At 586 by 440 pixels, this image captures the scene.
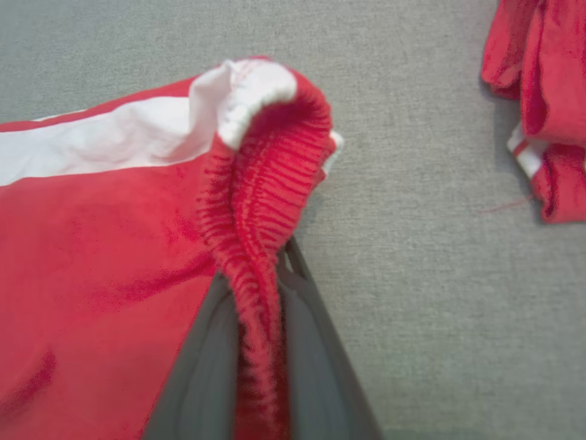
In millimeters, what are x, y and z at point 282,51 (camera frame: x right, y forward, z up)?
(-7, 175, 100)

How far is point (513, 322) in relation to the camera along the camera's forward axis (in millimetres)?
129

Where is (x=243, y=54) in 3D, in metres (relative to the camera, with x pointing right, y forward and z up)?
(-0.030, 0.177, 0.100)

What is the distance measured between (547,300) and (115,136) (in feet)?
0.71

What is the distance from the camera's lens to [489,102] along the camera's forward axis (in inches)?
6.17

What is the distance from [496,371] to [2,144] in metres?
0.28

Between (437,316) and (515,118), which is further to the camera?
(515,118)

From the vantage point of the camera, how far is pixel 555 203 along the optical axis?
129mm

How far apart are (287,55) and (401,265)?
133 millimetres

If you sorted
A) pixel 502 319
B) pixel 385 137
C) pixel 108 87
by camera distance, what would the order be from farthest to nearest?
pixel 108 87
pixel 385 137
pixel 502 319

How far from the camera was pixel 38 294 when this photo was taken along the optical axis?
12.4 cm

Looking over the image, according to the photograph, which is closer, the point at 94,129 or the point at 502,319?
the point at 502,319

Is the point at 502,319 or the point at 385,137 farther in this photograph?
the point at 385,137

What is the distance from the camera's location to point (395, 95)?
16.0cm

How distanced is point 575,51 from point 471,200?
75 millimetres

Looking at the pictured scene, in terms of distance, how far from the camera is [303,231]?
0.14 meters

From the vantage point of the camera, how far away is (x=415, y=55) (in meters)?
0.17

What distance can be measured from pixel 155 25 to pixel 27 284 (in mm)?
179

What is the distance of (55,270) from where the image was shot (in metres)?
0.13

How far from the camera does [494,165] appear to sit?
0.15 m

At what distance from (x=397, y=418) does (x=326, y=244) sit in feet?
0.25

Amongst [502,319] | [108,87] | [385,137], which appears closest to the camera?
[502,319]

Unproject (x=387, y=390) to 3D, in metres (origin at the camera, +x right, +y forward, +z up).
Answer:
(0.038, 0.124, -0.069)
